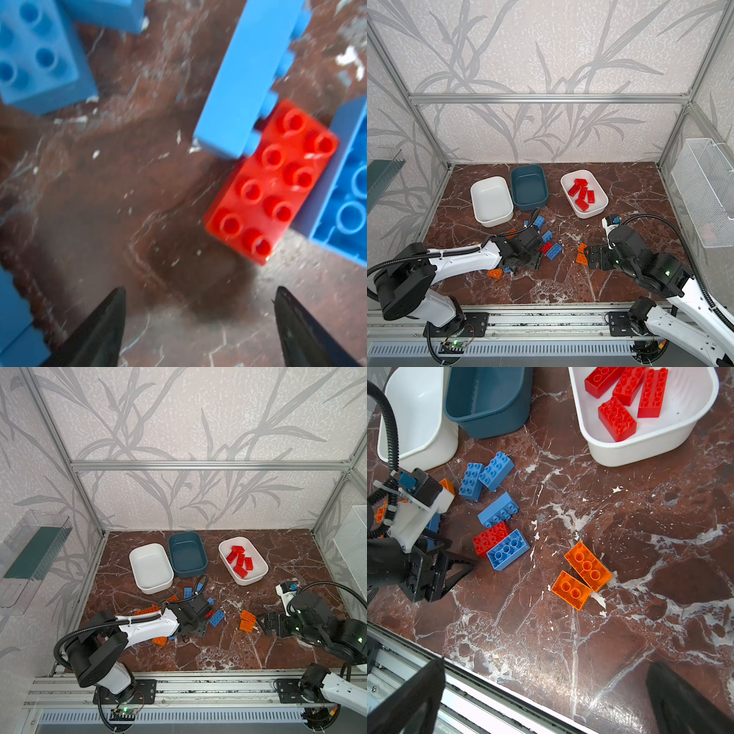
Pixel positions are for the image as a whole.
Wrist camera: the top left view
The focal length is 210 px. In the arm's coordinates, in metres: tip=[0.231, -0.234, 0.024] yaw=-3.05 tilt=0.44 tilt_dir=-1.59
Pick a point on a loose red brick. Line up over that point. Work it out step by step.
Loose red brick: at (269, 181)
Going straight down, the gripper lands at: (196, 282)
Error right in the picture ≈ 0.032 m
Error up in the picture ≈ 0.051 m
Picture right, in the arm's axes = (cos(yaw), sin(yaw)) = (cos(-3.05), sin(-3.05)) = (-0.996, -0.091)
Picture up, in the arm's axes = (-sin(yaw), cos(yaw)) = (0.091, -0.996)
Move = error right × picture right + error up × picture up = 0.032 × (-0.996, -0.091) + 0.051 × (0.091, -0.996) = (-0.027, -0.054) m
Goal = tip + move = (0.231, -0.234) + (-0.027, -0.054) = (0.204, -0.288) m
Distance to move = √((-0.027)² + (-0.054)²) = 0.060 m
Lined up before moving (within 0.02 m)? 0.060 ≥ 0.02, so no
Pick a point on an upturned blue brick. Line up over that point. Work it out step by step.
Upturned blue brick: at (365, 181)
Going straight down, the gripper lands at: (196, 282)
Error right in the picture ≈ 0.077 m
Error up in the picture ≈ 0.051 m
Picture right, in the arm's axes = (cos(yaw), sin(yaw)) = (cos(-3.05), sin(-3.05)) = (-0.996, -0.091)
Picture up, in the arm's axes = (-sin(yaw), cos(yaw)) = (0.091, -0.996)
Move = error right × picture right + error up × picture up = 0.077 × (-0.996, -0.091) + 0.051 × (0.091, -0.996) = (-0.072, -0.058) m
Goal = tip + move = (0.231, -0.234) + (-0.072, -0.058) = (0.159, -0.292) m
Distance to move = √((-0.072)² + (-0.058)²) = 0.092 m
Lined up before moving (within 0.02 m)? 0.092 ≥ 0.02, so no
